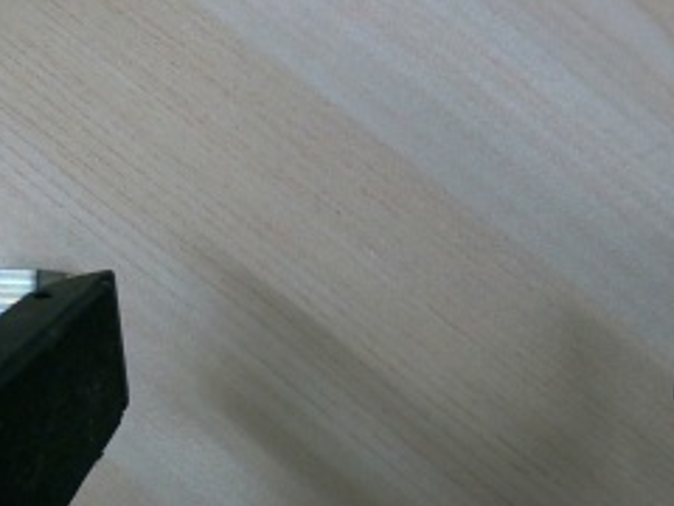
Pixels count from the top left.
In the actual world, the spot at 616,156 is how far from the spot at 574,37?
2.5 centimeters.
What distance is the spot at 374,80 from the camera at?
12.2 centimeters.
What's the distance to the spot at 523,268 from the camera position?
11.7 centimeters.
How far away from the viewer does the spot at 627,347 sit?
11.4 centimeters.
